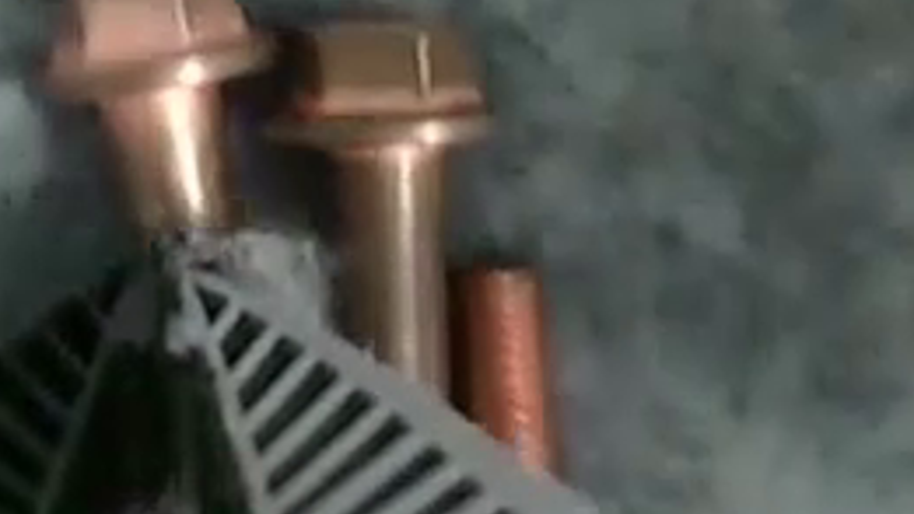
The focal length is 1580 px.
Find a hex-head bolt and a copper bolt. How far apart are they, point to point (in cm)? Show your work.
Hex-head bolt: at (390, 92), depth ≈ 12.0 cm
Copper bolt: at (159, 40), depth ≈ 11.9 cm
Offset across the image ≈ 1.8 cm
Depth offset = 12.0 - 11.9 = 0.1 cm
Distance = √(offset across the image² + depth offset²) = √(1.8² + 0.1²) = 1.8 cm
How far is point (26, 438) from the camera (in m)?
0.10
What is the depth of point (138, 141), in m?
0.12
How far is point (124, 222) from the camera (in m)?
0.13
